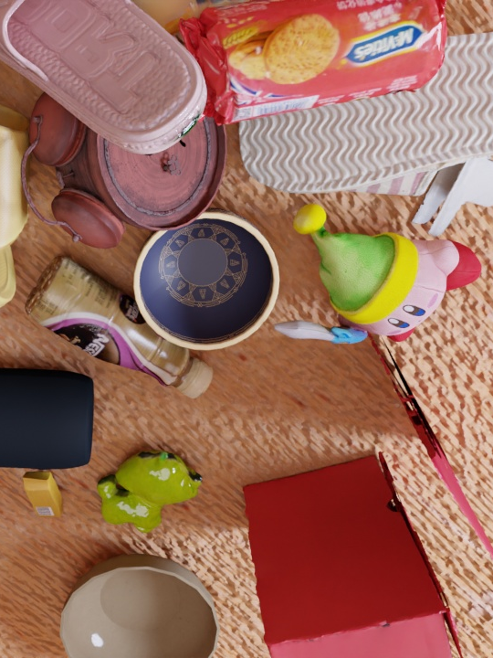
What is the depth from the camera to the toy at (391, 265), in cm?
64.8
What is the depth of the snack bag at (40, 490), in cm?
76.3
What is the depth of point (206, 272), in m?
0.644
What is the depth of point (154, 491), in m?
0.754
